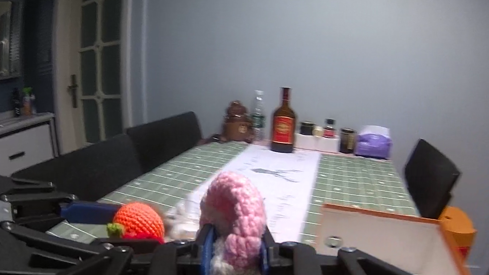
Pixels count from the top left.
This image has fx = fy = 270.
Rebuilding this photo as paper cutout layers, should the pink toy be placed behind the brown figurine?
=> No.
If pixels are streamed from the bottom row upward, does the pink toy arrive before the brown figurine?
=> Yes.
